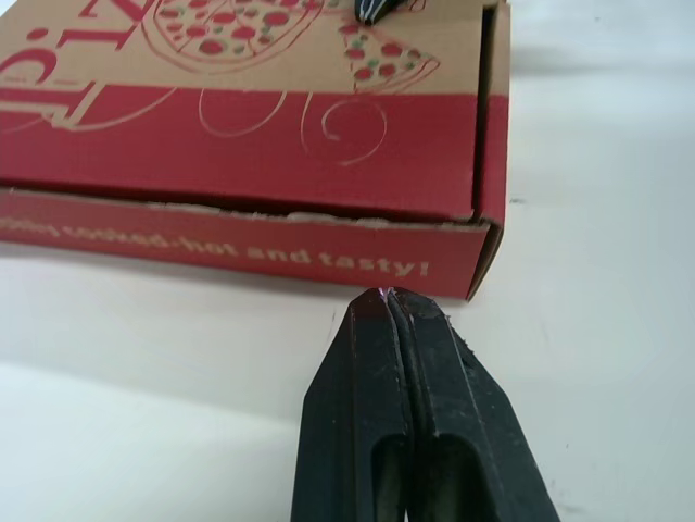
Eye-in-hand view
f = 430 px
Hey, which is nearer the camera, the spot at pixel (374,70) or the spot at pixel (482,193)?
The spot at pixel (482,193).
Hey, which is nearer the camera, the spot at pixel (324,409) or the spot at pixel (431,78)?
The spot at pixel (324,409).
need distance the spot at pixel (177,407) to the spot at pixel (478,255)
10.3 cm.
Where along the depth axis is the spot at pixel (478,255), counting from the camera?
12.1 cm.
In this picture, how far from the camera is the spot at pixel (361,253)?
13.1 cm.
